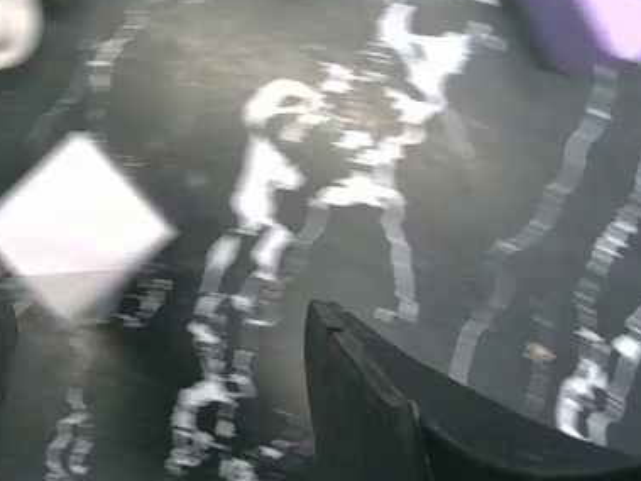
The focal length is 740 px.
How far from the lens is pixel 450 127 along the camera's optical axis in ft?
0.837

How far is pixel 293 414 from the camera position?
0.256 metres

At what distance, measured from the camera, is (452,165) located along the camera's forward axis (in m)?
0.257

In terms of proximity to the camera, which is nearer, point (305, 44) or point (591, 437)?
point (305, 44)

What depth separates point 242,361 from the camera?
0.820 feet

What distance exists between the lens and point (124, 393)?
0.796 ft

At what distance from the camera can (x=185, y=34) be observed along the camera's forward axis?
233mm

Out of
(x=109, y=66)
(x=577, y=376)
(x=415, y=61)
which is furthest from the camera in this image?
(x=577, y=376)

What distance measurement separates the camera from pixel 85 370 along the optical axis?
9.41 inches

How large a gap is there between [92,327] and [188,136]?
72 millimetres

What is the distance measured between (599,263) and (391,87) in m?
0.095

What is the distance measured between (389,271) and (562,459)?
0.603 ft

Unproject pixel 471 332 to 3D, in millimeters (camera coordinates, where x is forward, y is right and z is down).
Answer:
(265, 50, 32)

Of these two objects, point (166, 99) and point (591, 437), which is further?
point (591, 437)

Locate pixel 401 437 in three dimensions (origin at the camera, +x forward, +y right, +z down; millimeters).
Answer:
(83, 9, 22)

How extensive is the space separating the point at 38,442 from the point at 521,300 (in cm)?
17.3

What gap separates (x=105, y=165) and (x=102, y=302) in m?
0.050

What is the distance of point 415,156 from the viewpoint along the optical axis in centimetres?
25.4

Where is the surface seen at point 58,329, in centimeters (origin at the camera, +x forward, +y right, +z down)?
(23.6, -8.8, 3.0)

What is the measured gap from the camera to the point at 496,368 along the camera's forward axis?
10.59 inches

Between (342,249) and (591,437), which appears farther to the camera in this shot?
(591,437)

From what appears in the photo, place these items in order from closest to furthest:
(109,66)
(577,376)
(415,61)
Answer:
(109,66), (415,61), (577,376)
